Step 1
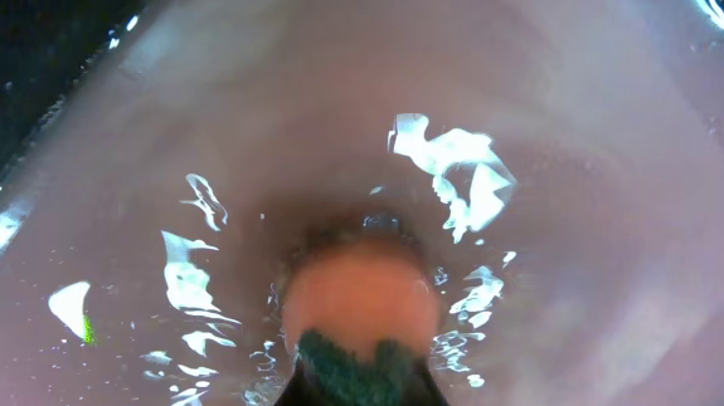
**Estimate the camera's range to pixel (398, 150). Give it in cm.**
approximately 8.7 cm

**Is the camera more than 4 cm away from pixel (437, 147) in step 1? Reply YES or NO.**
YES

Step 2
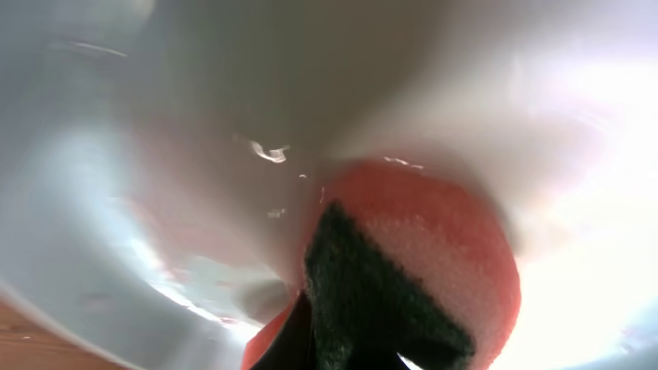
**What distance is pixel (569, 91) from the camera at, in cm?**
approximately 6.9 cm

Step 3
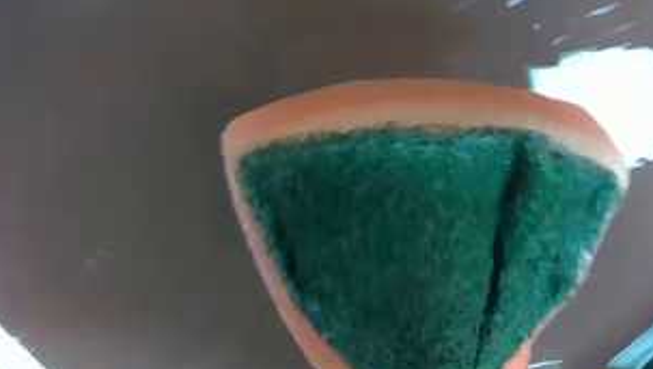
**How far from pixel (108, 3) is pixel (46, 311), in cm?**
approximately 6.8 cm

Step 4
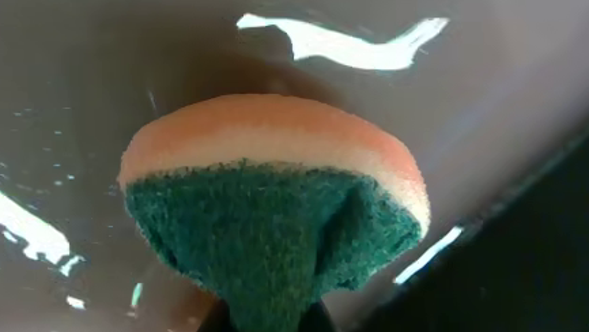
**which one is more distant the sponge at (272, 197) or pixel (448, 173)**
pixel (448, 173)

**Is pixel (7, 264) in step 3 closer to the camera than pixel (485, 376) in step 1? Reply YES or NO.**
NO

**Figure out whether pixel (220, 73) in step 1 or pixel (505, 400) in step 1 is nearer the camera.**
pixel (220, 73) in step 1

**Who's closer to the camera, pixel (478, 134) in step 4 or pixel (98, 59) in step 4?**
pixel (98, 59) in step 4

